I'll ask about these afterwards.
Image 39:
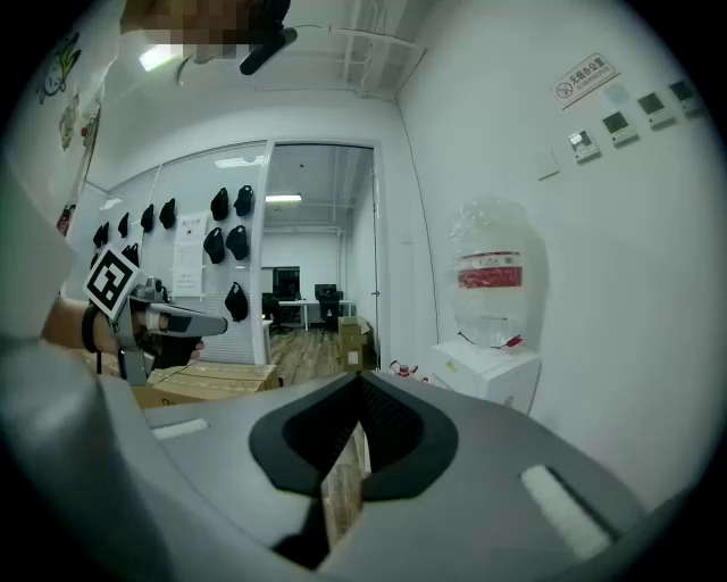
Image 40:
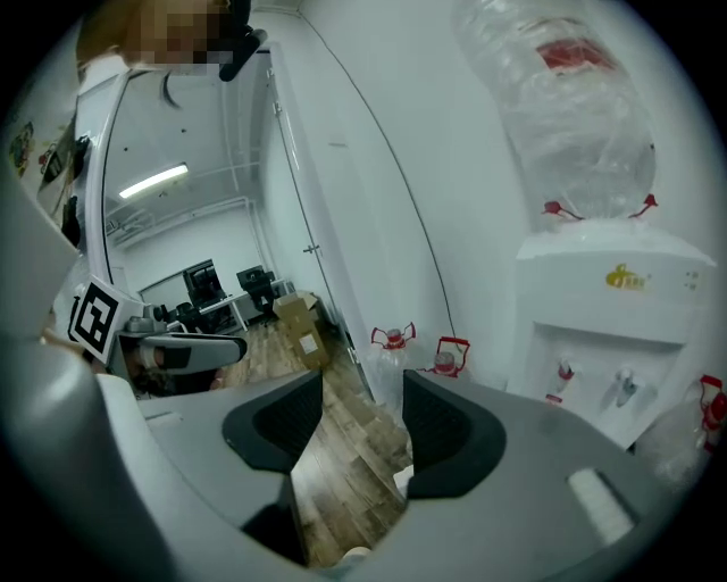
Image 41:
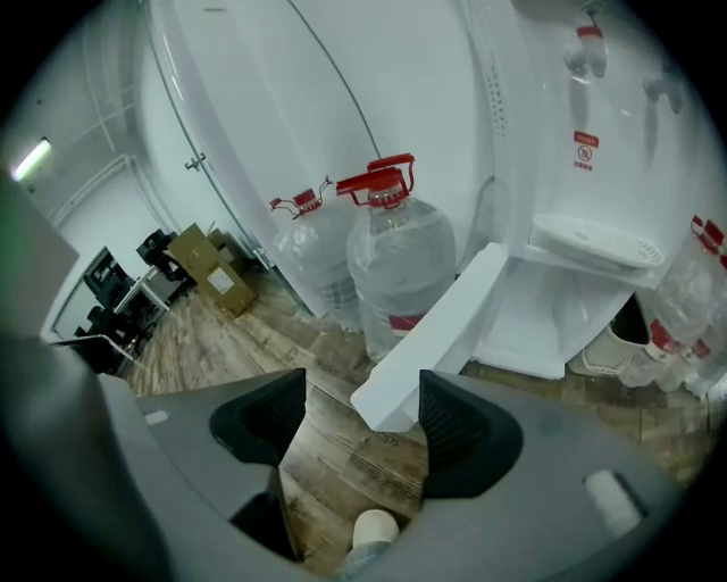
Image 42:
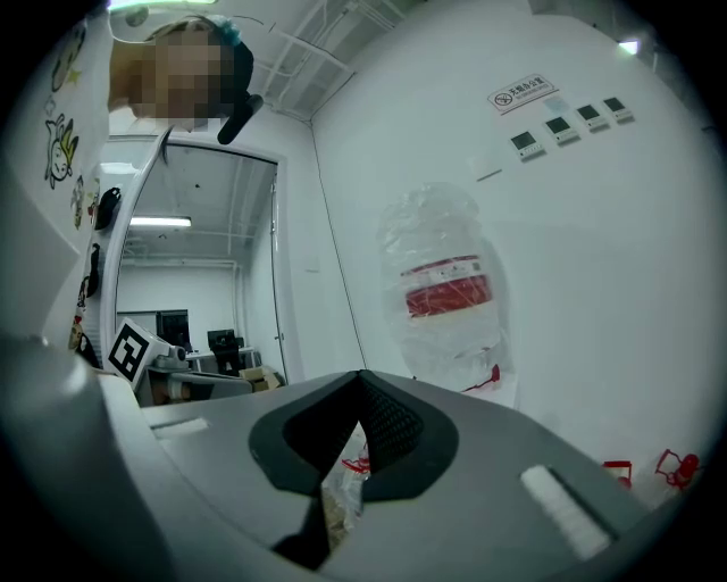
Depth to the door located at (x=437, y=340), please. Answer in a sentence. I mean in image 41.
Measured from the camera, the door located at (x=437, y=340) is 0.5 ft away.

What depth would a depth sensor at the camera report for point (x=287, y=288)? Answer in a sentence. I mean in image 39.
Looking through the camera, point (x=287, y=288) is about 14.4 ft away.

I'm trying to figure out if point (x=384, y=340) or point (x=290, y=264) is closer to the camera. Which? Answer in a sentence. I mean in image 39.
Of point (x=384, y=340) and point (x=290, y=264), the lower depth value goes to point (x=384, y=340).

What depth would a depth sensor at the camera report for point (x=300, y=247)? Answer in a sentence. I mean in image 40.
The distance from the camera to point (x=300, y=247) is 6.3 ft.

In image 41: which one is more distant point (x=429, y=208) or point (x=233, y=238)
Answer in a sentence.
Ranking point (x=429, y=208) and point (x=233, y=238) by depth, the farther comes out as point (x=233, y=238).

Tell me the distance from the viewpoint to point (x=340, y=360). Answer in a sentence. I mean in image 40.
Measured from the camera, point (x=340, y=360) is 4.9 ft away.

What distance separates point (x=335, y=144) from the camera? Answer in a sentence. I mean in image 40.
From where the picture was taken, point (x=335, y=144) is about 2.2 ft away.

